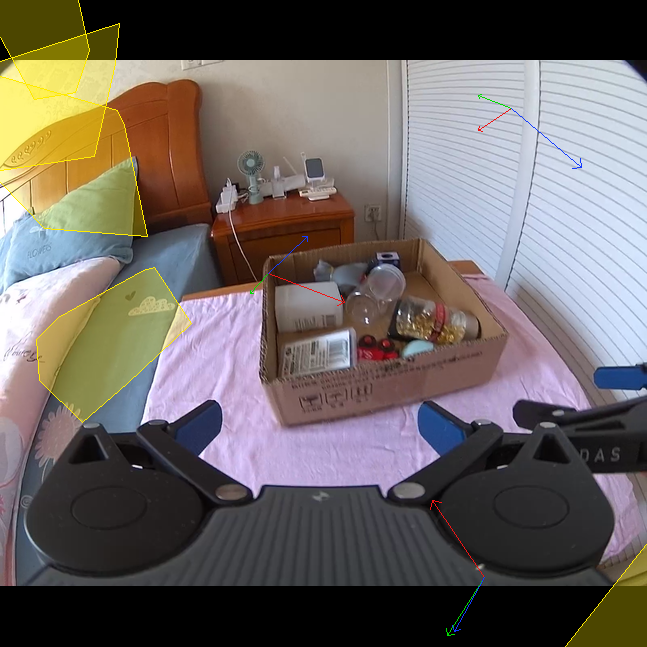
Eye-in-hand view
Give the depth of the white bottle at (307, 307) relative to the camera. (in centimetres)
about 37.2 centimeters
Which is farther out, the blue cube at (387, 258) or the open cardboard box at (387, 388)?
the blue cube
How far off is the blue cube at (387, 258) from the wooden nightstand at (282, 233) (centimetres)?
about 61.1 centimeters
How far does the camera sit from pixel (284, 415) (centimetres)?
about 28.8 centimeters
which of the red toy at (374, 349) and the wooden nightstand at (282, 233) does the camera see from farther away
the wooden nightstand
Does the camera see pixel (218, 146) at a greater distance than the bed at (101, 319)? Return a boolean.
true
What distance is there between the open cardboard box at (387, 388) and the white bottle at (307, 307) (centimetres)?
about 14.7 centimeters
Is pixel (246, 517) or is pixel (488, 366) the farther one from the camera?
pixel (488, 366)
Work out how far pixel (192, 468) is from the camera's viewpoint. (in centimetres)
about 6.7 centimeters
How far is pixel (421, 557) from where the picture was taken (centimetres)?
about 4.0 centimeters
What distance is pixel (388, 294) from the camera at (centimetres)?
about 38.8 centimeters
